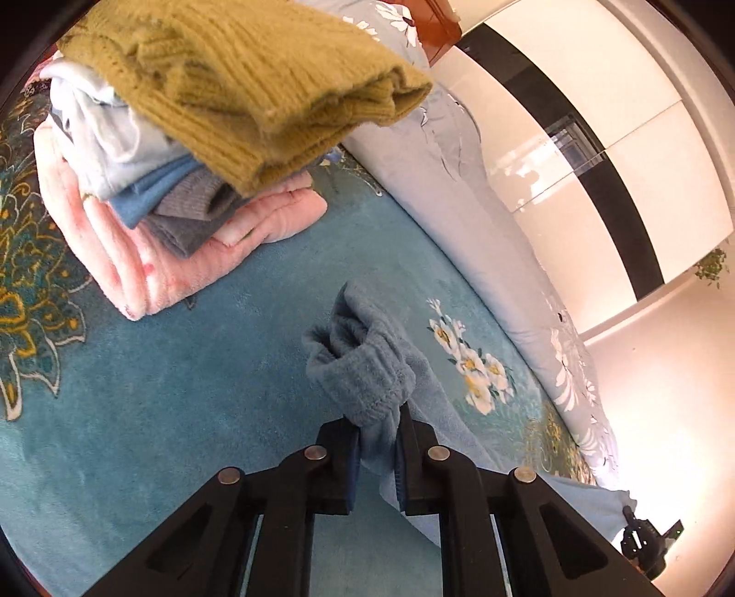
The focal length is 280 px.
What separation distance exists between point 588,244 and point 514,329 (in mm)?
1461

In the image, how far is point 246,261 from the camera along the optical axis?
227 mm

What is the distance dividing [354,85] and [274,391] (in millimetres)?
194

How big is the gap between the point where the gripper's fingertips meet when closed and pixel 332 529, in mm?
126

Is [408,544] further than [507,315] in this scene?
No

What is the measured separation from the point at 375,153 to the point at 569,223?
1.55 metres

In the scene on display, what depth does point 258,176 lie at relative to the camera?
94 millimetres

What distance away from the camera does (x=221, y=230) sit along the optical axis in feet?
0.57

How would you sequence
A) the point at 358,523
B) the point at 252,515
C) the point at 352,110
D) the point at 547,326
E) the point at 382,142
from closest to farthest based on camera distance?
the point at 252,515 → the point at 352,110 → the point at 358,523 → the point at 382,142 → the point at 547,326

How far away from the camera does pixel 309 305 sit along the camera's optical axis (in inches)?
10.03

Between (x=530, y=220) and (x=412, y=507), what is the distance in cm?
184.9

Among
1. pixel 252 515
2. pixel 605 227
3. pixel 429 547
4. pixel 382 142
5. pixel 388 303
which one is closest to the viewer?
pixel 252 515

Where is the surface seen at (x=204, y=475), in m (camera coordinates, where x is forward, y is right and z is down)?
(0.132, -0.103, 0.093)

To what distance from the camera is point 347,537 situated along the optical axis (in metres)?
0.17

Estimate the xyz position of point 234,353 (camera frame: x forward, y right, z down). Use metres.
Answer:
(0.185, -0.099, 0.022)

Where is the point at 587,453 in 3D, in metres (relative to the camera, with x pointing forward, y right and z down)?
(0.623, 0.674, 0.410)

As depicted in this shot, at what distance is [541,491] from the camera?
5.6cm

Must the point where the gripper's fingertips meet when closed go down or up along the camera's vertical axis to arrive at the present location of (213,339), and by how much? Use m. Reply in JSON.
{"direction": "up", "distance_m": 0.024}

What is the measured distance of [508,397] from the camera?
44.2cm

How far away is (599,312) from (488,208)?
139.1 centimetres

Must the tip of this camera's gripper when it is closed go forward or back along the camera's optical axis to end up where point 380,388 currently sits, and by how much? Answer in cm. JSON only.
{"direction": "back", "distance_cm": 3.7}

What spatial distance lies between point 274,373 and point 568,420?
75.1cm

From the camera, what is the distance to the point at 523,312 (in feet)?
1.77

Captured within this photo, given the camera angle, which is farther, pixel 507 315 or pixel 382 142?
pixel 507 315

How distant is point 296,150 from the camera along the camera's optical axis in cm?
11.3

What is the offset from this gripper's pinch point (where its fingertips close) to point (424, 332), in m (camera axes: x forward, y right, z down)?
(0.233, 0.068, -0.022)

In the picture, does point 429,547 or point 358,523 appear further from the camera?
point 429,547
